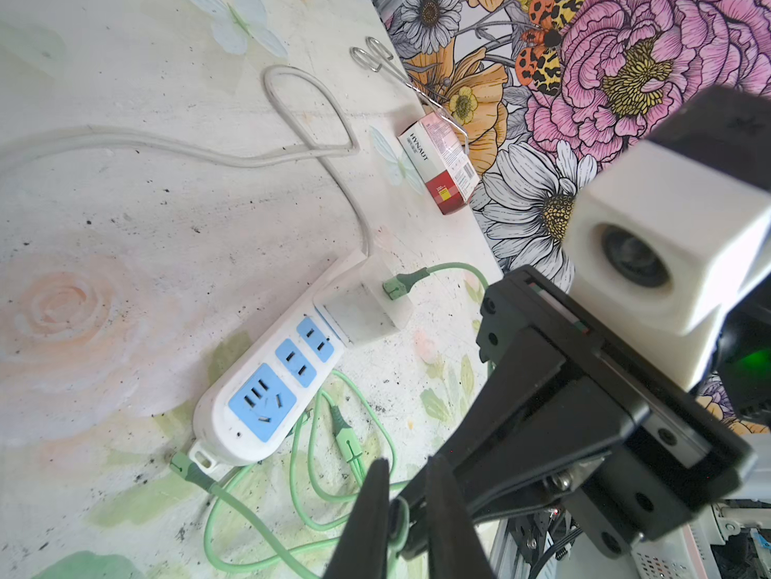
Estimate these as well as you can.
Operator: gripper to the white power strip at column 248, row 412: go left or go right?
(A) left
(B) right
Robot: A
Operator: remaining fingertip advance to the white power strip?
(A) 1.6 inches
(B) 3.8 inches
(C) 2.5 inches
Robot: B
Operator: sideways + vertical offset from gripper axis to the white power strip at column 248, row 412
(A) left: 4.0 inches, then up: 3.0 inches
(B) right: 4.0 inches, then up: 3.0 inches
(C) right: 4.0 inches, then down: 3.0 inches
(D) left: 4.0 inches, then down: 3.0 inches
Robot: D
